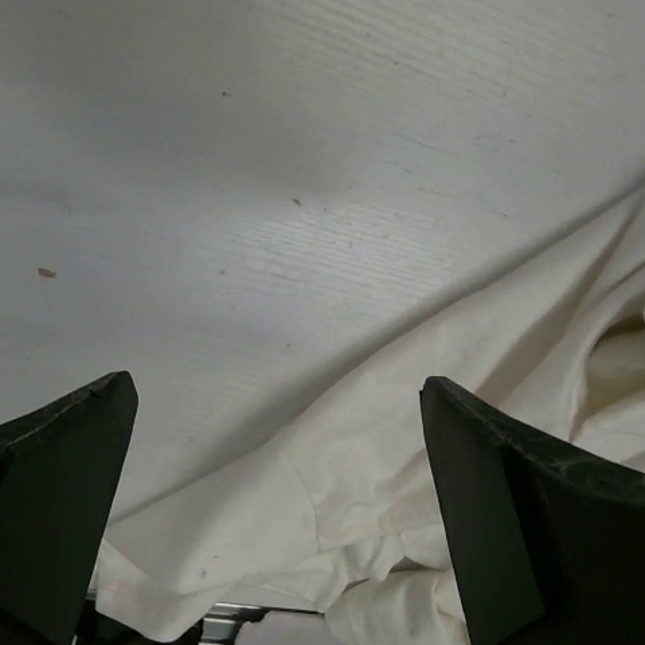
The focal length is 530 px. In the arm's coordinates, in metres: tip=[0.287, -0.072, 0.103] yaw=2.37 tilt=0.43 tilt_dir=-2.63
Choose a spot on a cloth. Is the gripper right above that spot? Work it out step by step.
Cloth: at (602, 343)
Where the gripper would land: (258, 275)
Gap right in the picture: about 0.156 m
Gap up in the picture: about -0.034 m
Picture right, in the arm's axes = (cos(yaw), sin(yaw)) = (cos(2.37), sin(2.37)) = (-0.717, 0.697)
Picture up, in the arm's axes = (-sin(yaw), cos(yaw)) = (-0.697, -0.717)
Move = gap right * picture right + gap up * picture up = 0.156 * (-0.717, 0.697) + (-0.034) * (-0.697, -0.717) = (-0.088, 0.133) m
Goal = tip + move = (0.287, -0.072) + (-0.088, 0.133) = (0.199, 0.061) m
Length of the move = sqrt((-0.088)^2 + 0.133^2) = 0.159 m
Lined up (within 0.02 m)? 0.159 >= 0.02, so no
